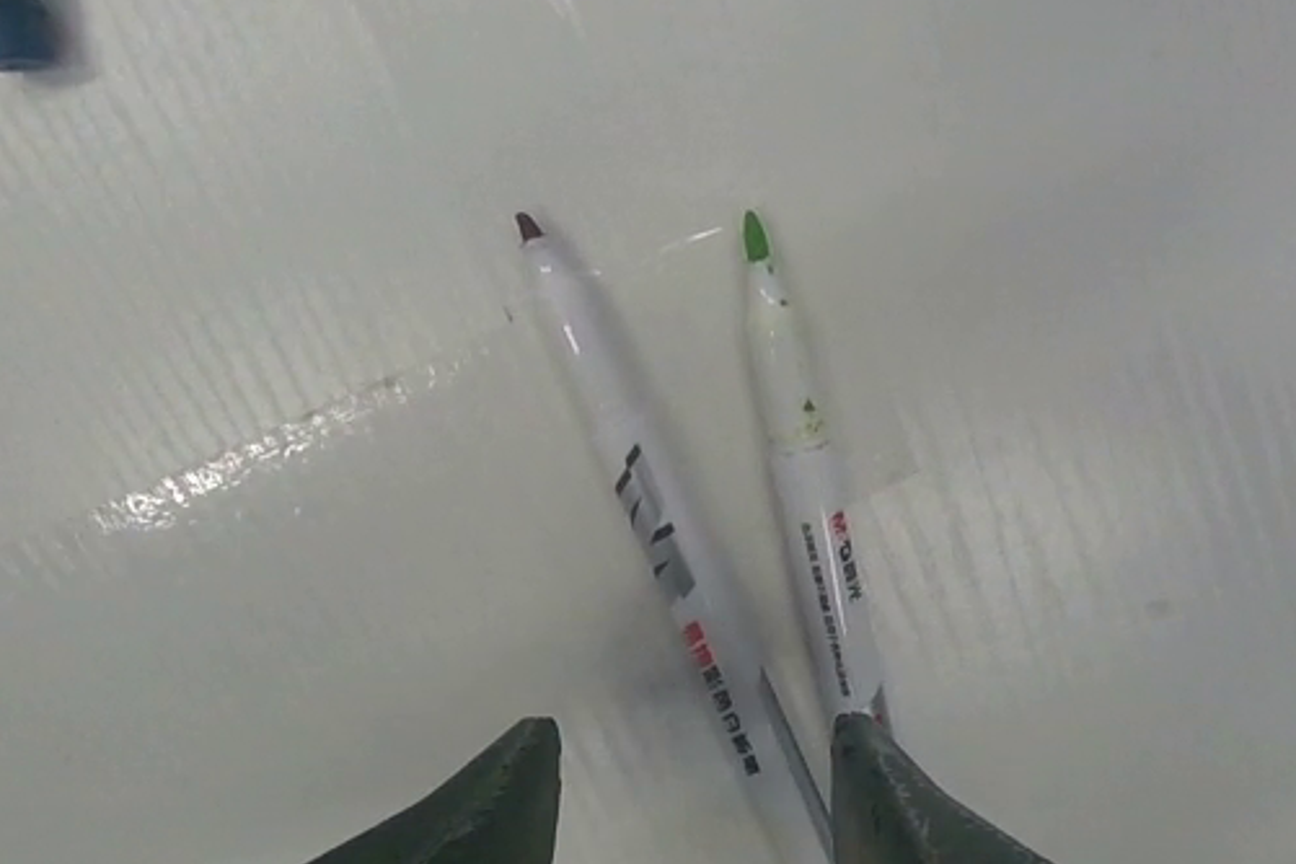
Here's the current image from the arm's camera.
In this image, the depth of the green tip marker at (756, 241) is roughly 150 millimeters.
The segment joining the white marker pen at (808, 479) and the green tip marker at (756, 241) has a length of 37 millimeters.
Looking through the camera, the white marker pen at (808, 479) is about 157 millimeters away.
